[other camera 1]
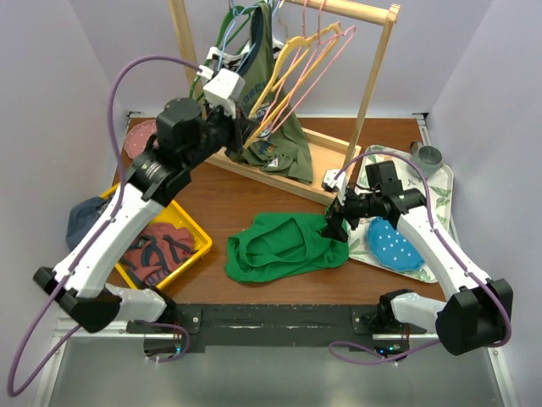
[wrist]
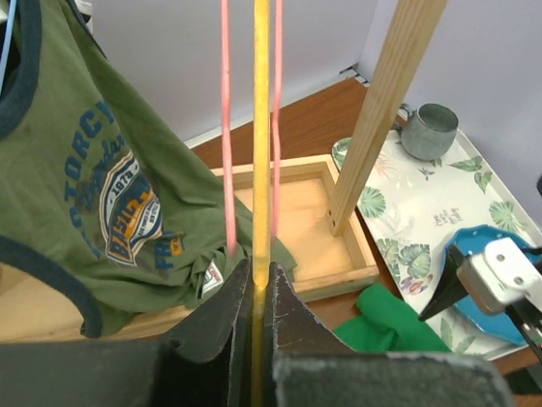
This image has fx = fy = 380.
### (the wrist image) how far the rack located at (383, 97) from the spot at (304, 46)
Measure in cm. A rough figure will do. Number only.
44

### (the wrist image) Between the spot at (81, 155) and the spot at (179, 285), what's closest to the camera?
spot at (81, 155)

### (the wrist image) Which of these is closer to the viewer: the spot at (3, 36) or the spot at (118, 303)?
spot at (3, 36)

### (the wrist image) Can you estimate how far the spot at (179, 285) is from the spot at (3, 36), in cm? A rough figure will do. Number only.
32

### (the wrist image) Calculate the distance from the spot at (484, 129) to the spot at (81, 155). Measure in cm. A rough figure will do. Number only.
72

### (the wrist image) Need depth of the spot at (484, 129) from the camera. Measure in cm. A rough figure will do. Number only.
74

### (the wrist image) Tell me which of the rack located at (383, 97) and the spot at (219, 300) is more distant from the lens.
rack located at (383, 97)

